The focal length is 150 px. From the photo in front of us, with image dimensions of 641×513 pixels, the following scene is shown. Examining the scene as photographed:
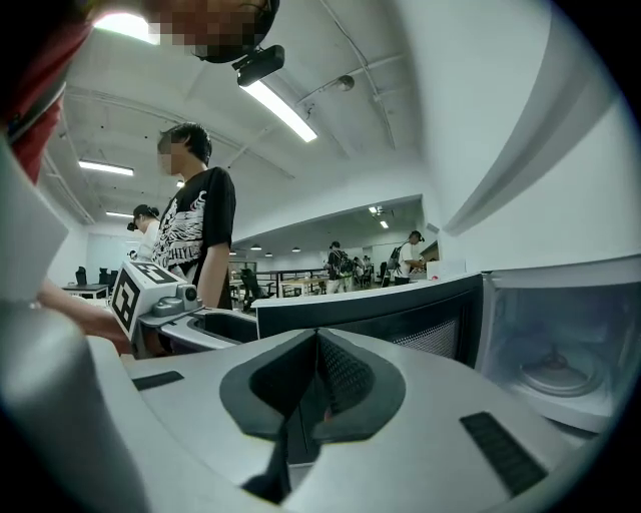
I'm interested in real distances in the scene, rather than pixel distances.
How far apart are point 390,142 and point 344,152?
88.4cm

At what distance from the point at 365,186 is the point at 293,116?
165.8 centimetres

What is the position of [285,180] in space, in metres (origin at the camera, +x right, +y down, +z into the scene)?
(-0.859, -1.893, 3.677)

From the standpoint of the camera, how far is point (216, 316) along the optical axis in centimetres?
16.8

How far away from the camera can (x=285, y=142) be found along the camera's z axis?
2370 mm

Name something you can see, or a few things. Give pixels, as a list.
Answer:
- door (381, 311)

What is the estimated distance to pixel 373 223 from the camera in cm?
487.9

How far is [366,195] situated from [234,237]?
4.59m

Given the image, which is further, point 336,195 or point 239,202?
point 239,202

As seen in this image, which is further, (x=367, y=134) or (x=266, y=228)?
(x=266, y=228)

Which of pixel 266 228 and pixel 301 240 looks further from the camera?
pixel 301 240

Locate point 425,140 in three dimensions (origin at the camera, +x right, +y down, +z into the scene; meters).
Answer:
(1.438, -1.534, 1.530)

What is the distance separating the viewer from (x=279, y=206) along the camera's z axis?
375.6 cm

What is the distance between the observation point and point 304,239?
5283mm

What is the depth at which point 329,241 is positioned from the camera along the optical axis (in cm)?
511.9

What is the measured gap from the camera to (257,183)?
3873 millimetres

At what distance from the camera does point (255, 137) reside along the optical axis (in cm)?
191.8

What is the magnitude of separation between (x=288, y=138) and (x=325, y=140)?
0.64 m
